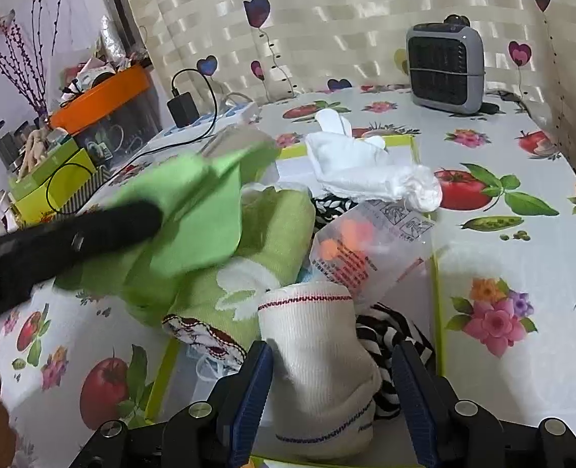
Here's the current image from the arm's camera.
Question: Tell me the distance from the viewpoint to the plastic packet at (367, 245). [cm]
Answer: 17.5 cm from the camera.

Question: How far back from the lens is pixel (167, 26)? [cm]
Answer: Estimated at 54.1 cm.

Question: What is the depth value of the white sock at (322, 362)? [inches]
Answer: Looks like 4.3 in.

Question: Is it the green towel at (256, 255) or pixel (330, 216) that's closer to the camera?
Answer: Looks like the green towel at (256, 255).

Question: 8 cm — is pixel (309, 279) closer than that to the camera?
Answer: no

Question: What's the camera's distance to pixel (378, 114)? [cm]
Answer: Looks like 42.8 cm.

